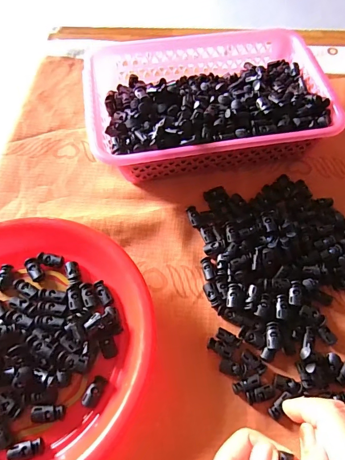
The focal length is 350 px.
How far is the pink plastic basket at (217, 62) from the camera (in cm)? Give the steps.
Edges: (84, 120), (328, 79)
Physical size ≈ 33.2 cm
Size in pixels = √((328 - 84)² + (120 - 79)²) = 247 px
Distance from the camera = focal length · physical size / size in pixels = 350 · 33.2 / 247 = 47.0 cm
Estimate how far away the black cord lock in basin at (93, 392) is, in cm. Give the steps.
Edges: (102, 376), (85, 407)
Physical size ≈ 3.2 cm
Size in pixels = √((102 - 85)² + (407 - 376)²) = 35 px
Distance from the camera = focal length · physical size / size in pixels = 350 · 3.2 / 35 = 32.0 cm
